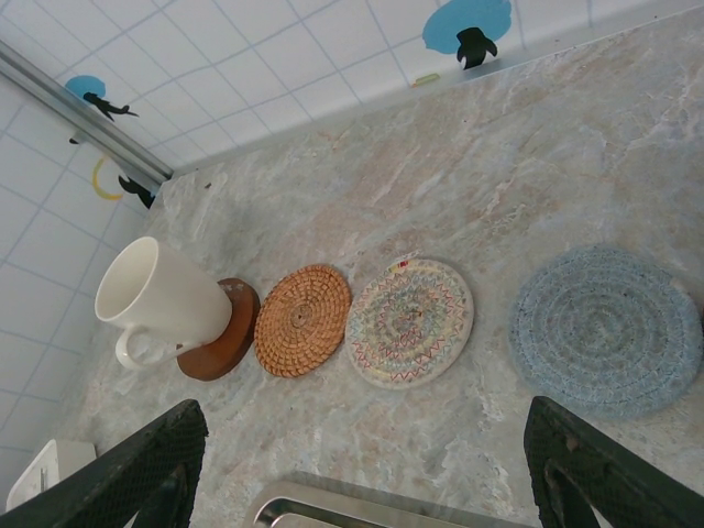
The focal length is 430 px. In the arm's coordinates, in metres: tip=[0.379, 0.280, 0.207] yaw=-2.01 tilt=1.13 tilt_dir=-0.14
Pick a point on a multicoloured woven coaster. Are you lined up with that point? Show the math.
Multicoloured woven coaster: at (409, 319)
Going straight down, the gripper lands at: (554, 499)
Gap right in the image ≈ -0.074 m
Gap up in the image ≈ 0.125 m
Image right, in the arm's axes = (cos(yaw), sin(yaw)) = (cos(-2.01), sin(-2.01)) = (-0.425, -0.905)
Image up, in the arm's axes = (-sin(yaw), cos(yaw)) = (0.905, -0.425)
Move = gap right × image right + gap up × image up = -0.074 × (-0.425, -0.905) + 0.125 × (0.905, -0.425) = (0.145, 0.014) m
New position = tip + move = (0.379, 0.280) + (0.145, 0.014) = (0.524, 0.294) m
Length of the move = √(0.145² + 0.014²) = 0.146 m
Lined up (within 0.02 m)? 0.146 ≥ 0.02, so no
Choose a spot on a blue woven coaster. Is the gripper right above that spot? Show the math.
Blue woven coaster: at (605, 326)
Going straight down, the gripper lands at: (554, 499)
Gap right in the image ≈ 0.051 m
Gap up in the image ≈ 0.088 m
Image right, in the arm's axes = (cos(yaw), sin(yaw)) = (cos(-2.01), sin(-2.01)) = (-0.425, -0.905)
Image up, in the arm's axes = (-sin(yaw), cos(yaw)) = (0.905, -0.425)
Move = gap right × image right + gap up × image up = 0.051 × (-0.425, -0.905) + 0.088 × (0.905, -0.425) = (0.058, -0.084) m
New position = tip + move = (0.379, 0.280) + (0.058, -0.084) = (0.437, 0.196) m
Length of the move = √(0.058² + (-0.084)²) = 0.102 m
Lined up (within 0.02 m)? 0.102 ≥ 0.02, so no
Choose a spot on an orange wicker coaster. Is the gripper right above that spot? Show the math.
Orange wicker coaster: at (303, 319)
Going straight down, the gripper lands at: (554, 499)
Gap right in the image ≈ -0.180 m
Gap up in the image ≈ 0.153 m
Image right, in the arm's axes = (cos(yaw), sin(yaw)) = (cos(-2.01), sin(-2.01)) = (-0.425, -0.905)
Image up, in the arm's axes = (-sin(yaw), cos(yaw)) = (0.905, -0.425)
Move = gap right × image right + gap up × image up = -0.180 × (-0.425, -0.905) + 0.153 × (0.905, -0.425) = (0.215, 0.098) m
New position = tip + move = (0.379, 0.280) + (0.215, 0.098) = (0.594, 0.378) m
Length of the move = √(0.215² + 0.098²) = 0.236 m
Lined up (within 0.02 m)? 0.236 ≥ 0.02, so no
